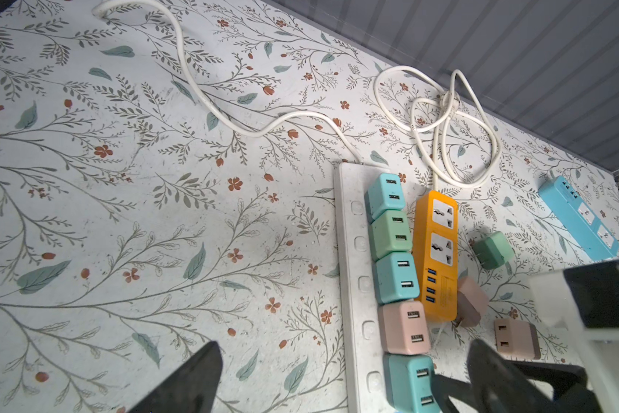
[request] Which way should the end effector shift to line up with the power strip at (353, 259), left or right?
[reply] right
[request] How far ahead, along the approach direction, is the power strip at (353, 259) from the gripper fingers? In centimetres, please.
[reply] 15.9
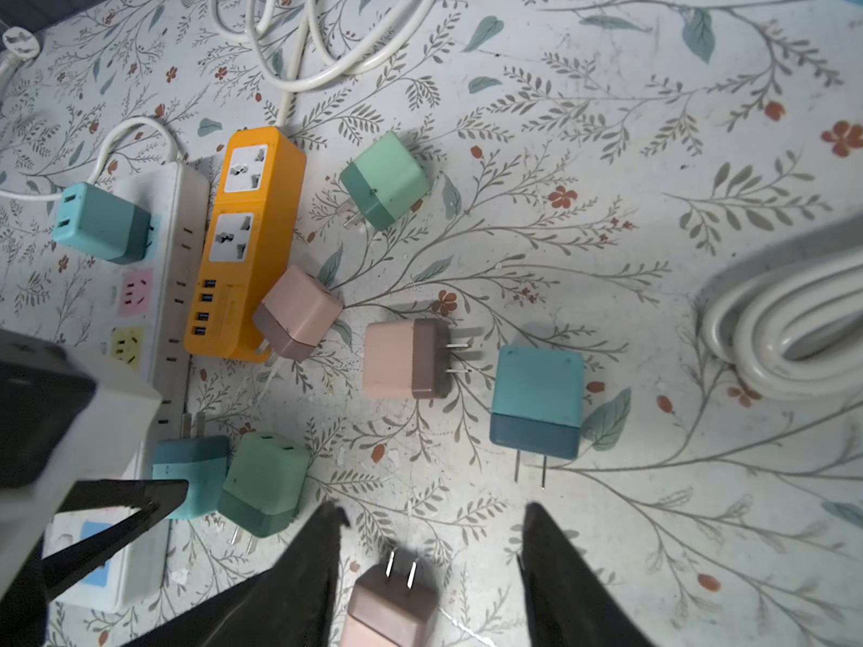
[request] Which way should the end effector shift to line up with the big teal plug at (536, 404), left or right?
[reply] right
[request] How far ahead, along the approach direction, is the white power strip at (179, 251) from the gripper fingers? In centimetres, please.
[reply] 21.3
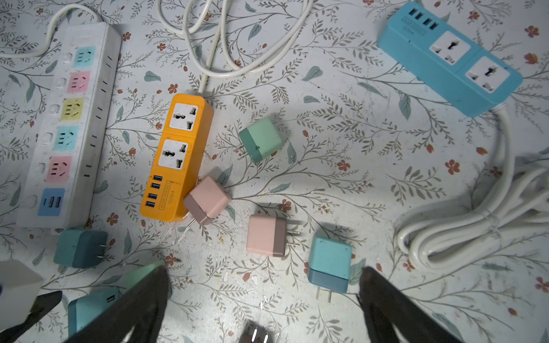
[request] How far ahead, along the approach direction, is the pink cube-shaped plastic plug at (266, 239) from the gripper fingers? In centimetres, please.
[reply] 10.1
